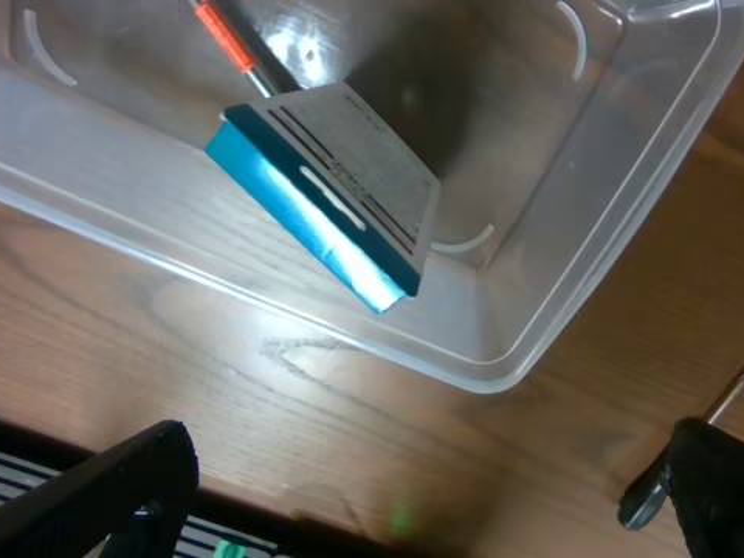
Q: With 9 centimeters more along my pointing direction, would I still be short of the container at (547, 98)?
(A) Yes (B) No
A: (A)
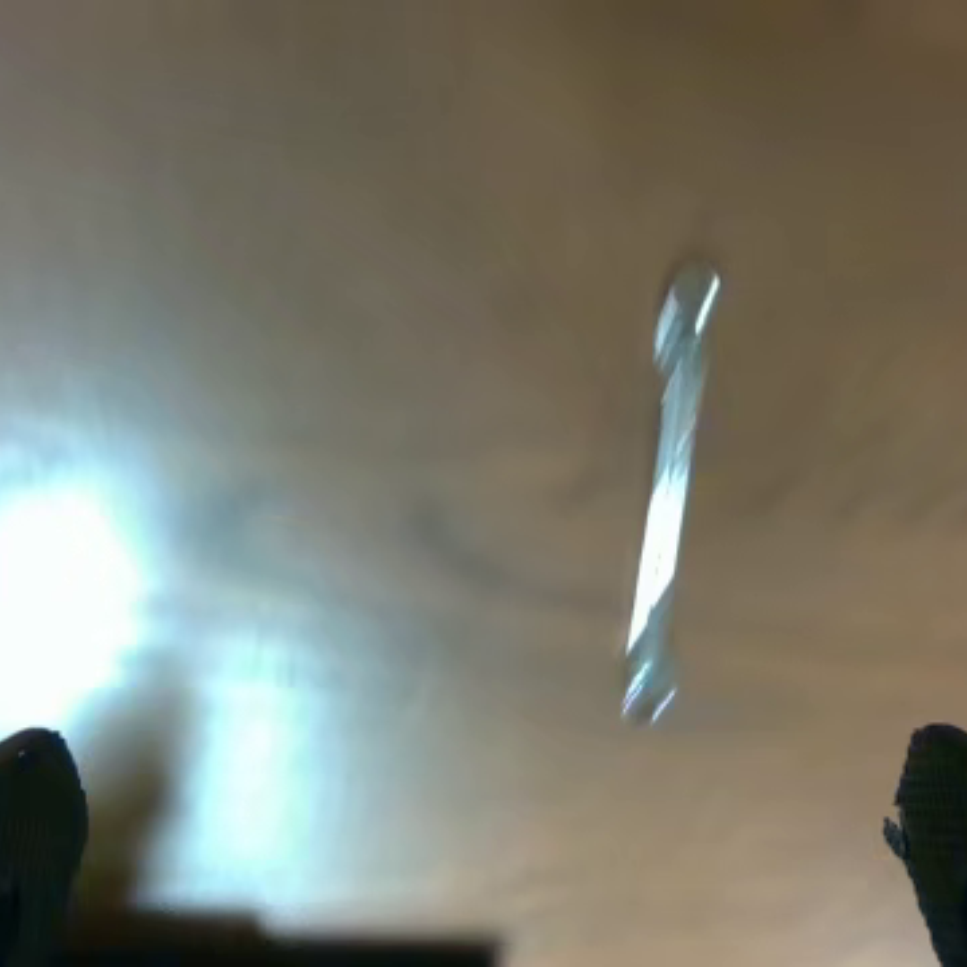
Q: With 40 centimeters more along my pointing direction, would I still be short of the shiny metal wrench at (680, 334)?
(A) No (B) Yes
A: (A)
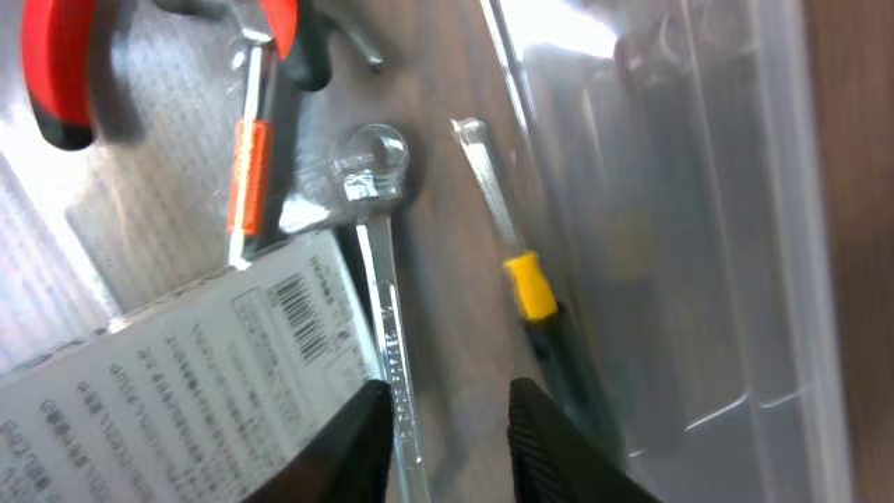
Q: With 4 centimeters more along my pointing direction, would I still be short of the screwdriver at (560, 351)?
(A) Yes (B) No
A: (A)
